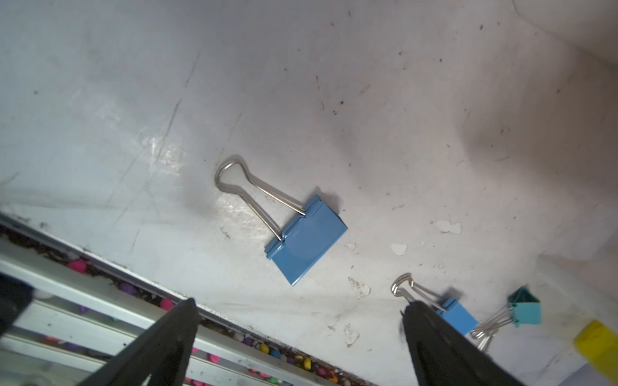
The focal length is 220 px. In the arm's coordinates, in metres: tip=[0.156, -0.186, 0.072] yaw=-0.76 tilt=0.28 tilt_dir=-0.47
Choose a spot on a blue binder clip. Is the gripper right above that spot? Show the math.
Blue binder clip: pixel (297, 247)
Going straight down, the gripper lands at: (282, 239)
Error right in the picture ≈ 0.008 m
Error up in the picture ≈ -0.004 m
Picture right, in the arm's axes = (cos(yaw), sin(yaw)) = (cos(-0.76), sin(-0.76)) = (0.725, -0.689)
Picture up, in the arm's axes = (-sin(yaw), cos(yaw)) = (0.689, 0.725)
Move = error right × picture right + error up × picture up = 0.008 × (0.725, -0.689) + (-0.004) × (0.689, 0.725) = (0.003, -0.008) m
Goal = tip + move = (0.156, -0.186) + (0.003, -0.008) = (0.159, -0.194) m
Length of the move = √(0.003² + (-0.008)²) = 0.009 m
Lined up (within 0.02 m)? 0.009 < 0.02, so yes
